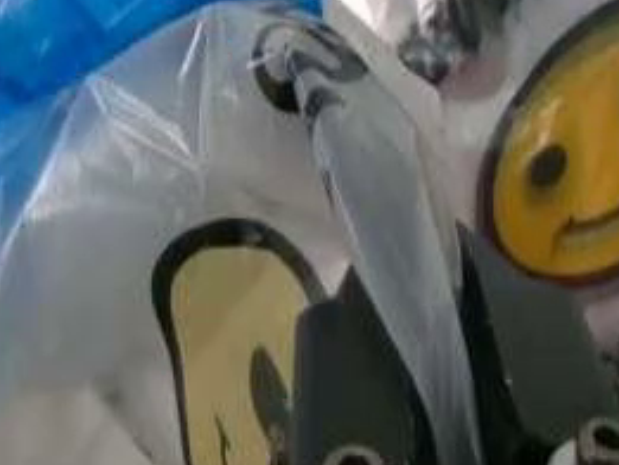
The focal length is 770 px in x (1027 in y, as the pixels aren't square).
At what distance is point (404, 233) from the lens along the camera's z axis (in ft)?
0.379

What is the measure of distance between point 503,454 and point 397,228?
3.1 centimetres

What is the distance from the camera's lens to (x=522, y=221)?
377 millimetres

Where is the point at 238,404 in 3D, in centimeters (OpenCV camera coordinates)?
(-1.5, 2.9, 17.1)

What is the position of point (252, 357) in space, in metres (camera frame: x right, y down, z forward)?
(-0.012, 0.020, 0.166)

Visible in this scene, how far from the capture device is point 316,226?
148 mm

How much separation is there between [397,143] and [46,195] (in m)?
0.095

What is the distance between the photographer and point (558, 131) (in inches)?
14.43

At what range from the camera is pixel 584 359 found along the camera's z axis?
0.103m

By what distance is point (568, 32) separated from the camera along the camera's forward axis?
1.175 ft

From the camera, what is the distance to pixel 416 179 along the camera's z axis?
120 millimetres

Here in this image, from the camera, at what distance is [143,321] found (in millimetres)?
180

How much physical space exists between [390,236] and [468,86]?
0.903 feet

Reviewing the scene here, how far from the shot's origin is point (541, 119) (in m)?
0.368

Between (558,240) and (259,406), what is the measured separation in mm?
245

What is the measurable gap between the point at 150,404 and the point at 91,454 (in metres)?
0.024

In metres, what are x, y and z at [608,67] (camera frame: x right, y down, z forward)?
(0.139, -0.057, 0.352)
